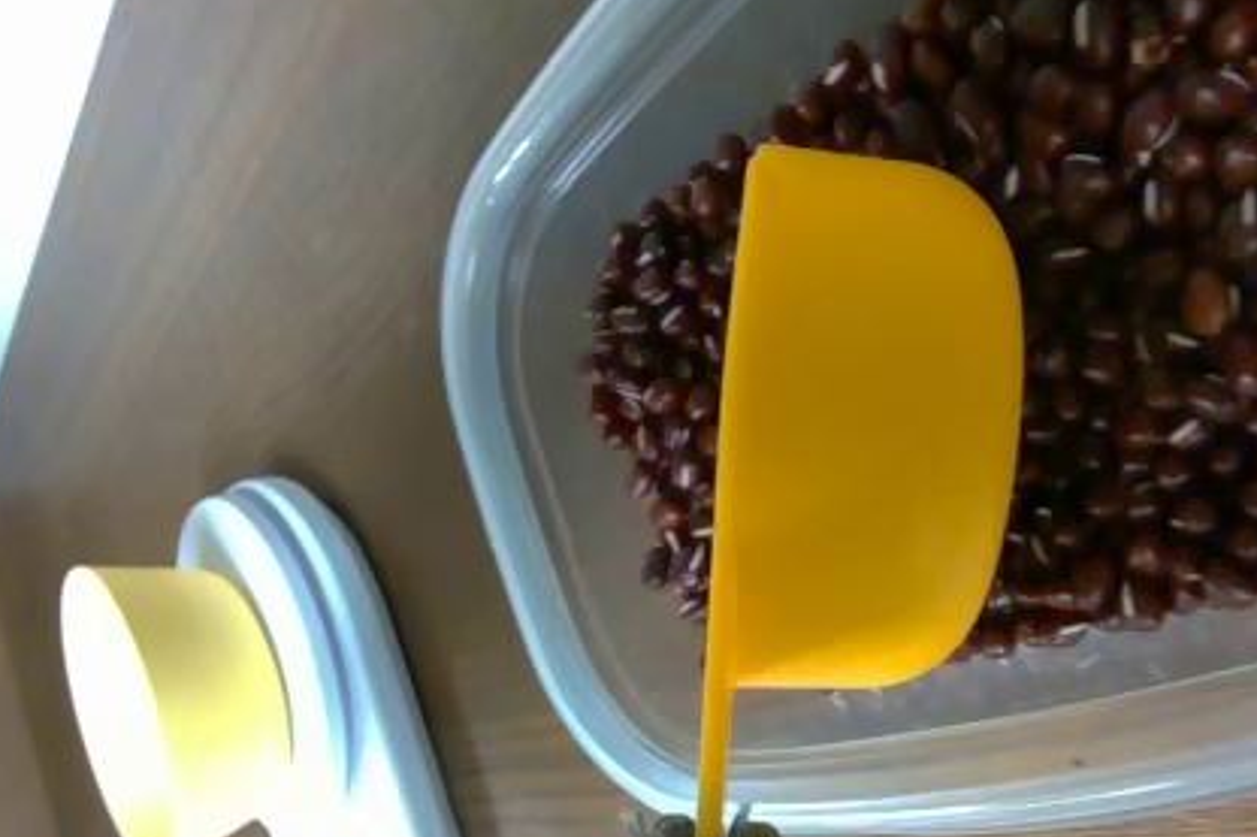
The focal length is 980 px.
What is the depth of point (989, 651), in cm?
15.2
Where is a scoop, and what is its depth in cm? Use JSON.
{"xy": [868, 424], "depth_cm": 10.0}
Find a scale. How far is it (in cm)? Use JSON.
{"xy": [352, 802], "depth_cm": 37.5}
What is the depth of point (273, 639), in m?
0.360
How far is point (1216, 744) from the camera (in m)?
0.095
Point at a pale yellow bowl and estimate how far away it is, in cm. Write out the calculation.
Location: (170, 657)
Edge pixels: (135, 568), (223, 834)
Span in the image = √((223 - 135)² + (834 - 568)²) = 280 px
Physical span ≈ 10.1 cm
Distance = focal length · physical span / span in the image = 980 · 10.1 / 280 = 35.4 cm
